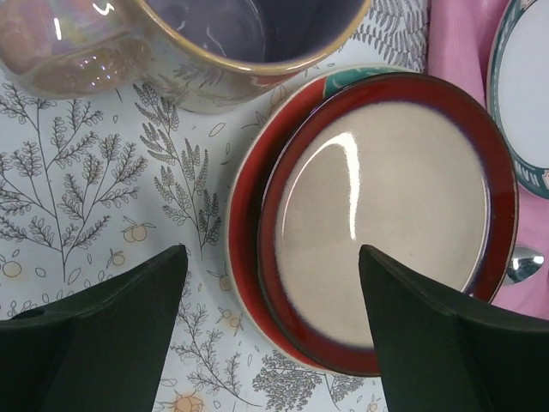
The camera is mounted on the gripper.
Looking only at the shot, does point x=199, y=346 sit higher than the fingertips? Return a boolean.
False
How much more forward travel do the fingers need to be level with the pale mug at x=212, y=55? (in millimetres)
13
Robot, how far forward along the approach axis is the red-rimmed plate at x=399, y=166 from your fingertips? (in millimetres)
90
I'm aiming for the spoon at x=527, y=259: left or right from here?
right
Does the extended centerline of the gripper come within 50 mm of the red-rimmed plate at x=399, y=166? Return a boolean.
False
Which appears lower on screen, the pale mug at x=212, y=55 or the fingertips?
The fingertips
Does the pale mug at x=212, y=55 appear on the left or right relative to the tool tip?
left
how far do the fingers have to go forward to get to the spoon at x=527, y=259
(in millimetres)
79
